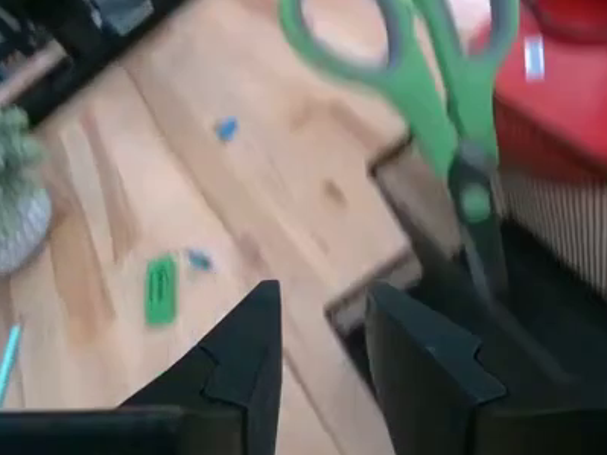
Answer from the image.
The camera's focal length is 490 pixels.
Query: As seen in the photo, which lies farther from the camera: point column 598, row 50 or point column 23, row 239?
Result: Ranking point column 598, row 50 and point column 23, row 239 by depth, the farther comes out as point column 23, row 239.
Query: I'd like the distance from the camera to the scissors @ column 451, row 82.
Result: The scissors @ column 451, row 82 lies at roughly 17 cm from the camera.
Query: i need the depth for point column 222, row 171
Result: The depth of point column 222, row 171 is 38 cm.
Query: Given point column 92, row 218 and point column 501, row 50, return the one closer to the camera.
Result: The nearer to the camera, of point column 92, row 218 and point column 501, row 50, is point column 501, row 50.
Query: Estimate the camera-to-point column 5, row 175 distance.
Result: Point column 5, row 175 appears at a camera distance of 37 cm.
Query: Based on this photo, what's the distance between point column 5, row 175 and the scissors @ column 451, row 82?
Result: The actual distance between point column 5, row 175 and the scissors @ column 451, row 82 is close to 34 cm.
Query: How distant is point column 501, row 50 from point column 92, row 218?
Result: The estimated distance from point column 501, row 50 to point column 92, row 218 is 36 cm.
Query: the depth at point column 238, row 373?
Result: From the viewpoint of this photo, point column 238, row 373 is 7 cm away.
